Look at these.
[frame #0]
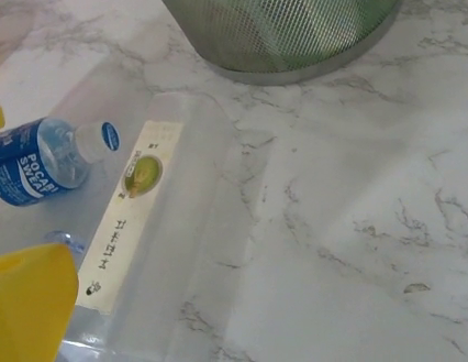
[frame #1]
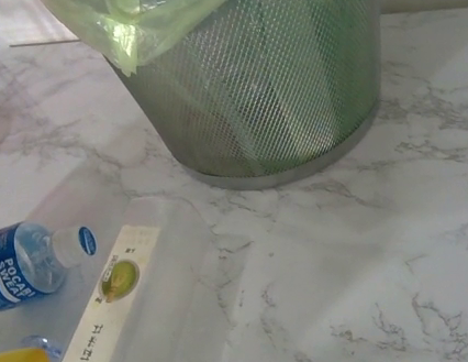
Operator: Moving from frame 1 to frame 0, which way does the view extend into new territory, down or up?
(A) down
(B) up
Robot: (A) down
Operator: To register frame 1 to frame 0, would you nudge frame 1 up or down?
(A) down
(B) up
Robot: (B) up
